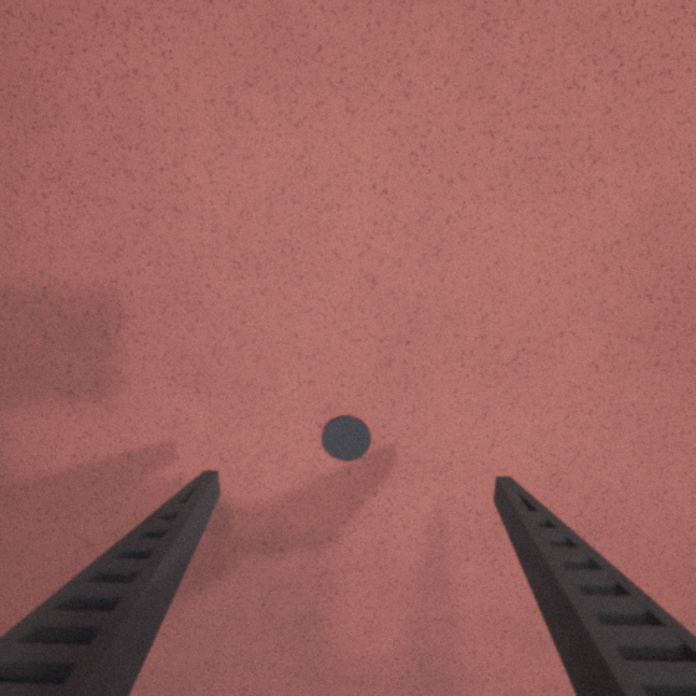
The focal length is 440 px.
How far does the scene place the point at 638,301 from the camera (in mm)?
181

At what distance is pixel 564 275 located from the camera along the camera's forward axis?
179 mm

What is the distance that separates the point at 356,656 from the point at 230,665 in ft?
0.234

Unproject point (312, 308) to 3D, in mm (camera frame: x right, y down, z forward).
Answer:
(-15, -17, 188)

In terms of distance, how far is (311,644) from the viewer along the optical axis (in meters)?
0.242

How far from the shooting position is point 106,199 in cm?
17.9

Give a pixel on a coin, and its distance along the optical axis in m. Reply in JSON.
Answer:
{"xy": [346, 438], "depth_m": 0.202}

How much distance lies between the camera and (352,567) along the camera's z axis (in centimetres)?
22.6

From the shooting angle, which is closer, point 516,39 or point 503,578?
point 516,39

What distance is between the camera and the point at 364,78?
0.532ft

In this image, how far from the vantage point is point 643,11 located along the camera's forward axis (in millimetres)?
152

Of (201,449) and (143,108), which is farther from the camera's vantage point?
(201,449)

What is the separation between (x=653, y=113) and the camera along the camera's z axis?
161mm

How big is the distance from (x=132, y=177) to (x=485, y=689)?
0.311m

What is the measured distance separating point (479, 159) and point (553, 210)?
3.5cm

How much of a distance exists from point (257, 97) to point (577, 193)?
12.6 centimetres

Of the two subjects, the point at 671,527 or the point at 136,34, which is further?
the point at 671,527

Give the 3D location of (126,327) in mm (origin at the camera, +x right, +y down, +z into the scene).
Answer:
(-97, -9, 194)
